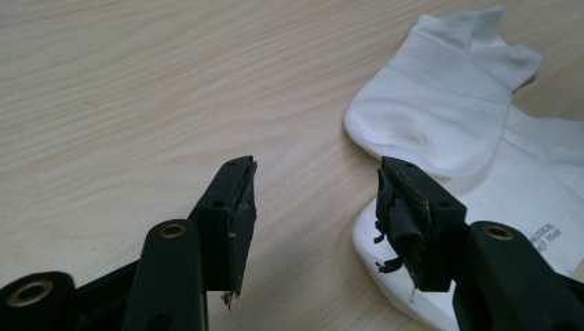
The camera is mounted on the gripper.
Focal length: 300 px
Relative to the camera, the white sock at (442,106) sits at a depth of 7.1 in.
